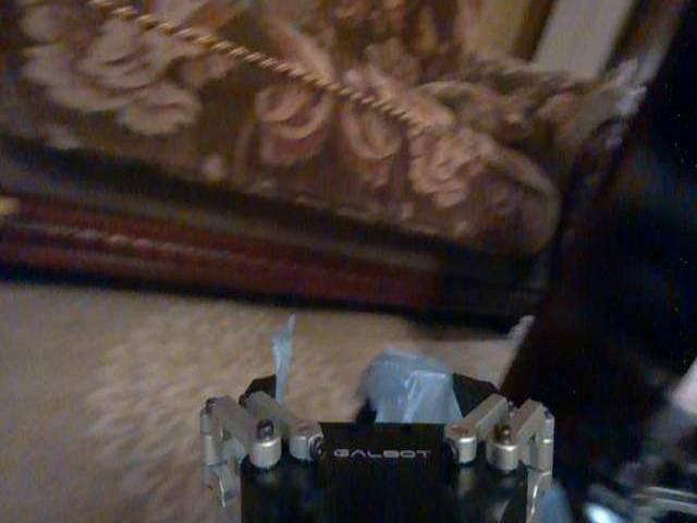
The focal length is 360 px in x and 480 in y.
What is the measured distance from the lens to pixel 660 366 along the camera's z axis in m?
0.55

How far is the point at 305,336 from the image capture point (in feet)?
2.86

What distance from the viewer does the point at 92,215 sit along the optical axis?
1.921 ft

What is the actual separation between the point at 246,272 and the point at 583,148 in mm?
930

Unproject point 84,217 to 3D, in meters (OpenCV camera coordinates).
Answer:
(-0.443, -0.060, 0.580)

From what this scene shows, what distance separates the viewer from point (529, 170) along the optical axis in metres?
0.99

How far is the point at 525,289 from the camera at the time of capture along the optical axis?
1.29 m

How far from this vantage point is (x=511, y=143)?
1079 millimetres

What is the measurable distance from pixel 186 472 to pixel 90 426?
0.475 feet

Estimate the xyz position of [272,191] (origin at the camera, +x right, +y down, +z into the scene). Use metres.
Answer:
(-0.141, -0.098, 0.624)

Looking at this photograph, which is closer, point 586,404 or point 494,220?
point 586,404

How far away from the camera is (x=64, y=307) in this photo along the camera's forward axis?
25.07 inches

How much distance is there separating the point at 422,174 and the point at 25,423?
0.73 meters

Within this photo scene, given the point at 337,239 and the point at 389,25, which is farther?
the point at 389,25

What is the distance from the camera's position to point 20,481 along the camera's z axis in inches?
16.86

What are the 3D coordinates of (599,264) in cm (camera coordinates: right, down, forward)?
(42.9, -0.2, 61.4)

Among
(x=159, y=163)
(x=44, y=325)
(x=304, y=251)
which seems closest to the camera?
(x=159, y=163)

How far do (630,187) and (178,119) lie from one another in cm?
72.2

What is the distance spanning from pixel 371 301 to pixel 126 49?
2.134 feet

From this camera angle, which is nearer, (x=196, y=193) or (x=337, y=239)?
(x=196, y=193)

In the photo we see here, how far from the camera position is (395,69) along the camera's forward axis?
1367 mm

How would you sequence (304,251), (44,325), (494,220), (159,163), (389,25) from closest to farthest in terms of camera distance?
1. (159,163)
2. (44,325)
3. (304,251)
4. (494,220)
5. (389,25)

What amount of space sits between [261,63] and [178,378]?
42.9 cm
